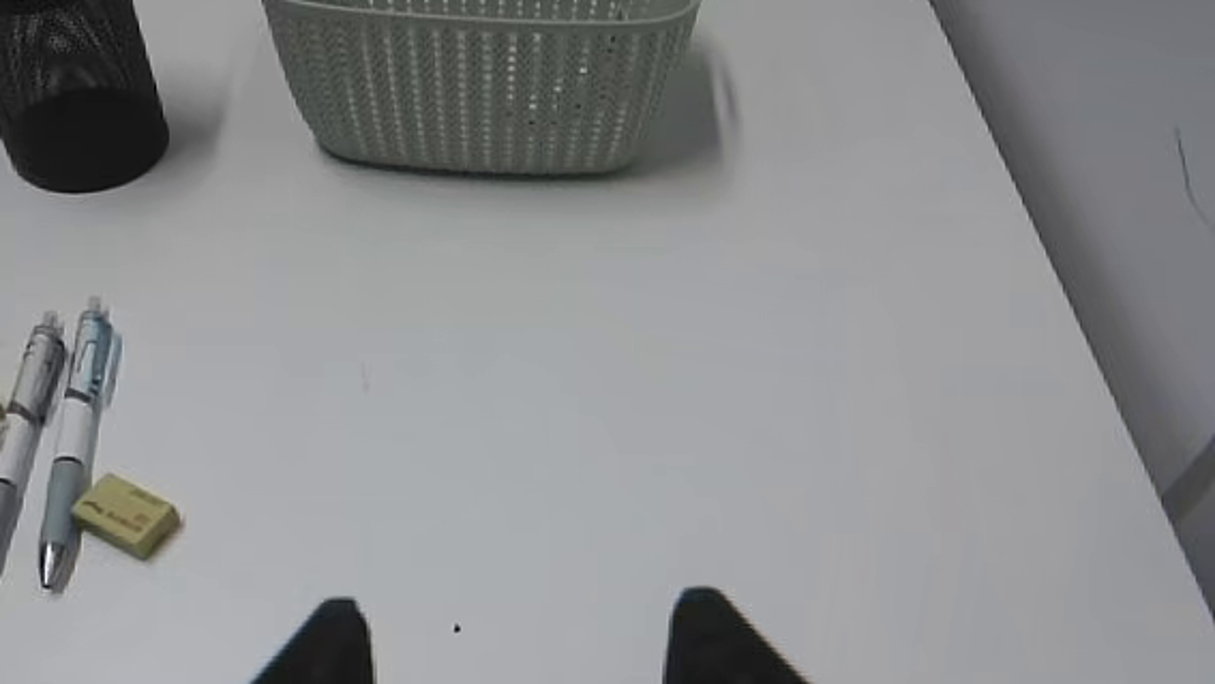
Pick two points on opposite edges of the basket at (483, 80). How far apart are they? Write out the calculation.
Physical size ≈ 17.1 cm
Edges: (288, 80), (665, 80)
Size in pixels = 665 - 288 = 377 px
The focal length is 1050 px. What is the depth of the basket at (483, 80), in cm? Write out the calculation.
Depth = focal length × physical size / size in pixels = 1050 × 17.1 / 377 = 47.6 cm
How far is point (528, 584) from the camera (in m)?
0.379
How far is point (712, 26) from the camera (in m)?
0.609
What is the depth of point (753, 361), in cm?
45.0
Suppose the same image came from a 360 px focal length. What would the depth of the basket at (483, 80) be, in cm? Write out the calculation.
Depth = focal length × physical size / size in pixels = 360 × 17.1 / 377 = 16.3 cm
